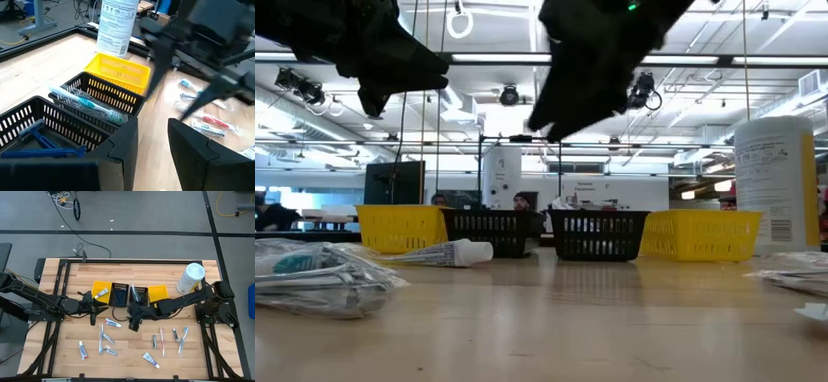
1. Give the distance from the end effector fingertips to the blue razor at (47, 143). [cm] Tell me briefly.
23.8 cm away.
2. My fingers vs the teal toothbrush at (86, 103): how far apart, left to right in cm? Answer in a sentence.
It comes to 10.7 cm to the left.
3. How far ahead, along the approach direction, is the teal toothbrush at (86, 103) from the gripper fingers in cm? Tell me briefly.
20.1 cm from the fingertips.
